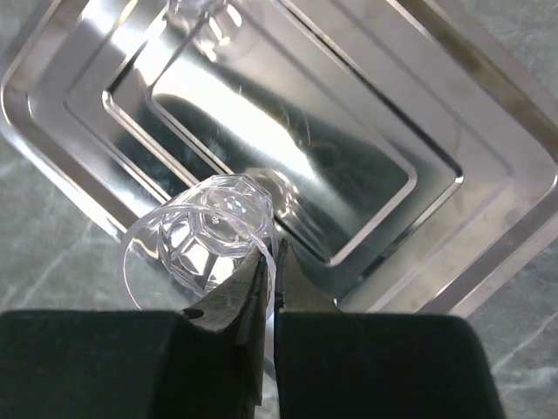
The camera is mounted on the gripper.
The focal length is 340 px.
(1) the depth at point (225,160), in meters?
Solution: Somewhere near 0.237 m.
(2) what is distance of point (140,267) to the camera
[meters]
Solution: Point (140,267) sits about 0.253 m away.
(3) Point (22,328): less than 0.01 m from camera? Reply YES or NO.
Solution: NO
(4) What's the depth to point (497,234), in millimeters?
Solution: The depth is 227 mm.
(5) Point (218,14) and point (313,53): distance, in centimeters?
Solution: Estimated: 6.8 cm.
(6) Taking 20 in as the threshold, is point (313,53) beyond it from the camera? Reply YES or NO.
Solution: NO
